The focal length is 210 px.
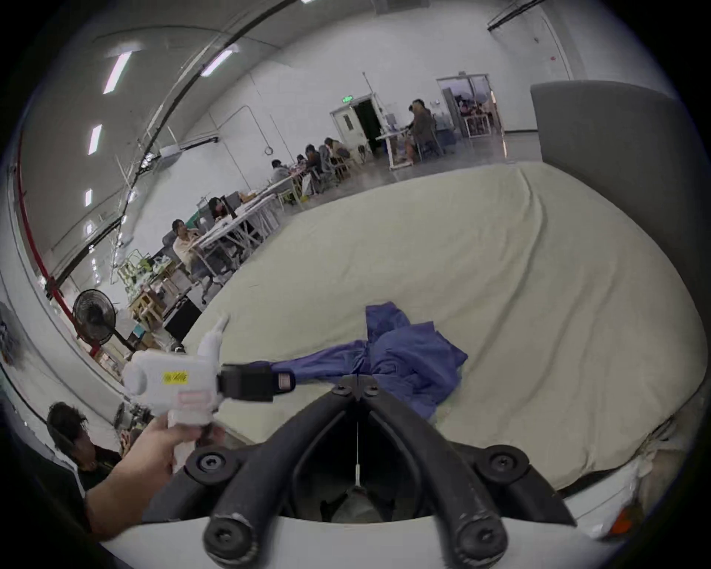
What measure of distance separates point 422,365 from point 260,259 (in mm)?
1088

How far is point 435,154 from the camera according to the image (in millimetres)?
3898

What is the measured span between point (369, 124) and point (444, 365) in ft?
24.214

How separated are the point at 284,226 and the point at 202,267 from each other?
1651 mm

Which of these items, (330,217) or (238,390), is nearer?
(238,390)

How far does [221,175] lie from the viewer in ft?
24.124

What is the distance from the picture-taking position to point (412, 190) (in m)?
1.043

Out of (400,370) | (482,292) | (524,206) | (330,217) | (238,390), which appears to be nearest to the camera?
(238,390)

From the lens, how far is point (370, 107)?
5.047m

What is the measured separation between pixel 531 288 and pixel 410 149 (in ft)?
14.180

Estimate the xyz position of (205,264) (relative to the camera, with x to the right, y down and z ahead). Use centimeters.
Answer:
(-193.0, -25.7, 225.9)

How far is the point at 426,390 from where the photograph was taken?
0.293 m

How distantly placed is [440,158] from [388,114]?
281.2 centimetres

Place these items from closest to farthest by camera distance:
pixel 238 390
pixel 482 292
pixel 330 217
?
pixel 238 390, pixel 482 292, pixel 330 217

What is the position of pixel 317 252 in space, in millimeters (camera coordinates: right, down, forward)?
(-158, -136, 873)

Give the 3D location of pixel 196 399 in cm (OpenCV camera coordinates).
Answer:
(-18.6, 13.4, 17.5)

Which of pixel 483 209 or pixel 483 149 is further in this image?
pixel 483 149

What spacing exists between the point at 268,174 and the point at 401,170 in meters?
5.885

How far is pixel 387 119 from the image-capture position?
497.7 centimetres

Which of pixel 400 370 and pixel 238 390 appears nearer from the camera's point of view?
pixel 238 390

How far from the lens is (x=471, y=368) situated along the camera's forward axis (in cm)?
30.4

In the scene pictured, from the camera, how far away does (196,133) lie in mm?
5860

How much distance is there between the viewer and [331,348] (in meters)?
0.454
